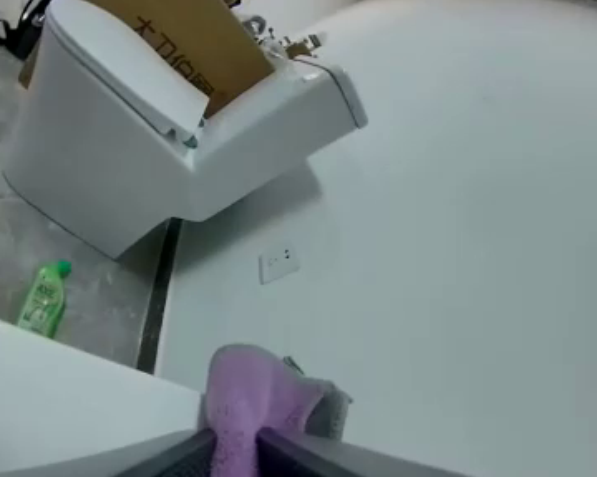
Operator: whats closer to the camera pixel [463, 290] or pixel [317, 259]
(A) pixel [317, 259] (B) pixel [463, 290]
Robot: B
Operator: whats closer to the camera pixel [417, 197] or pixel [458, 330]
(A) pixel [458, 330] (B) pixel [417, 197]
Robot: A
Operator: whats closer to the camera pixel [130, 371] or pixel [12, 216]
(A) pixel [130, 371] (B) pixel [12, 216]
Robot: A
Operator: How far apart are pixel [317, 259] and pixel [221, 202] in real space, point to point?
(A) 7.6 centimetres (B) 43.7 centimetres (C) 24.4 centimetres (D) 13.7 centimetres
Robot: C
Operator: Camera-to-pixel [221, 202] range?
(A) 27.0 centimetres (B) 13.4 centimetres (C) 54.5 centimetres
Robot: C
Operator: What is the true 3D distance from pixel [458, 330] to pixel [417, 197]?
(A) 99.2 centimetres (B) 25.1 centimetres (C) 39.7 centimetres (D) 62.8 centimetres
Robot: B
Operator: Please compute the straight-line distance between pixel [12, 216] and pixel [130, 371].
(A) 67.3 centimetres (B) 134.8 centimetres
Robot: A
